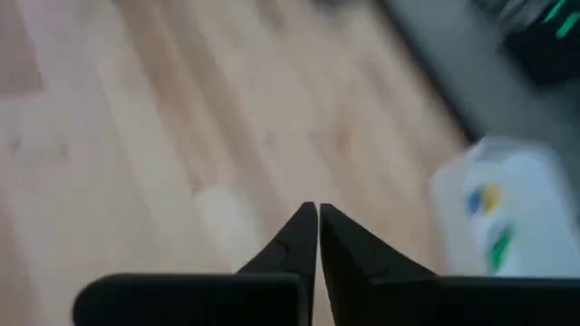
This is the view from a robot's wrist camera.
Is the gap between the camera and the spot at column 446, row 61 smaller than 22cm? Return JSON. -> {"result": false}
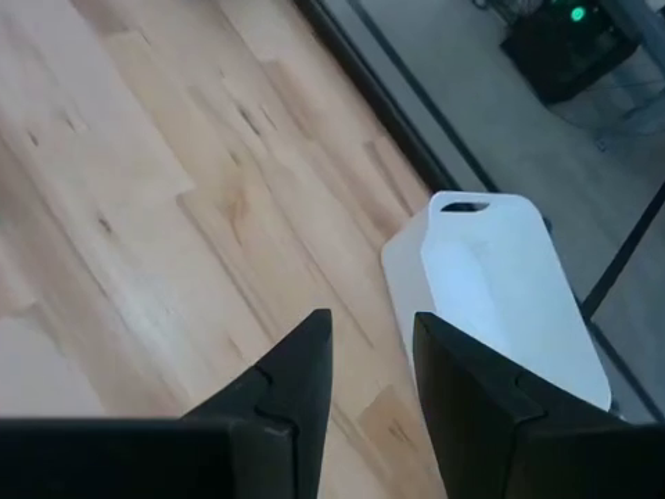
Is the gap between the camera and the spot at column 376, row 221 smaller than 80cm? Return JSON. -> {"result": true}
